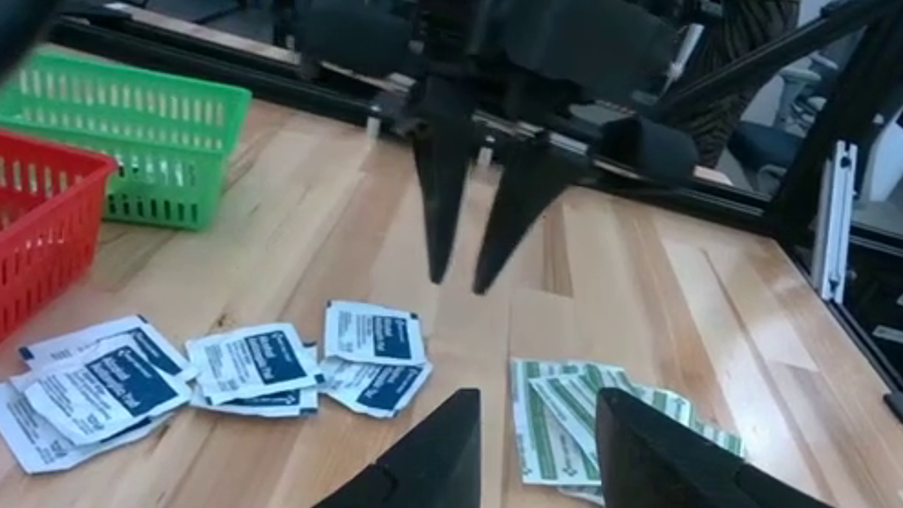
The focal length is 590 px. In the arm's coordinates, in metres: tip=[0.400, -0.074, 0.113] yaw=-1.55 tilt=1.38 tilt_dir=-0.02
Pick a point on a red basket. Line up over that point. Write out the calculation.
Red basket: at (6, 185)
Going straight down, the gripper lands: below the picture
Offset right in the picture ~ -0.234 m
Offset up in the picture ~ 0.191 m
Picture right, in the arm's axes = (cos(yaw), sin(yaw)) = (cos(-1.55), sin(-1.55)) = (0.021, -1.000)
Picture up, in the arm's axes = (-sin(yaw), cos(yaw)) = (1.000, 0.021)
Move = offset right * picture right + offset up * picture up = -0.234 * (0.021, -1.000) + 0.191 * (1.000, 0.021) = (0.186, 0.238) m
New position = tip + move = (0.400, -0.074) + (0.186, 0.238) = (0.586, 0.164) m
Distance to move = sqrt(0.186**2 + 0.238**2) = 0.302 m
Lined up already (within 0.02 m)? 0.302 >= 0.02, so no
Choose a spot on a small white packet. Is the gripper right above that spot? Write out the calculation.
Small white packet: at (371, 331)
Going straight down, the gripper lands: below the picture
Offset right in the picture ~ -0.049 m
Offset up in the picture ~ 0.176 m
Picture right, in the arm's axes = (cos(yaw), sin(yaw)) = (cos(-1.55), sin(-1.55)) = (0.021, -1.000)
Picture up, in the arm's axes = (-sin(yaw), cos(yaw)) = (1.000, 0.021)
Move = offset right * picture right + offset up * picture up = -0.049 * (0.021, -1.000) + 0.176 * (1.000, 0.021) = (0.175, 0.053) m
New position = tip + move = (0.400, -0.074) + (0.175, 0.053) = (0.575, -0.021) m
Distance to move = sqrt(0.175**2 + 0.053**2) = 0.183 m
Lined up (within 0.02 m)? 0.183 >= 0.02, so no
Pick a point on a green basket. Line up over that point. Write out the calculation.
Green basket: at (158, 119)
Going straight down, the gripper lands: below the picture
Offset right in the picture ~ -0.221 m
Offset up in the picture ~ 0.318 m
Picture right, in the arm's axes = (cos(yaw), sin(yaw)) = (cos(-1.55), sin(-1.55)) = (0.021, -1.000)
Picture up, in the arm's axes = (-sin(yaw), cos(yaw)) = (1.000, 0.021)
Move = offset right * picture right + offset up * picture up = -0.221 * (0.021, -1.000) + 0.318 * (1.000, 0.021) = (0.313, 0.228) m
New position = tip + move = (0.400, -0.074) + (0.313, 0.228) = (0.713, 0.154) m
Distance to move = sqrt(0.313**2 + 0.228**2) = 0.387 m
Lined up already (within 0.02 m)? 0.387 >= 0.02, so no
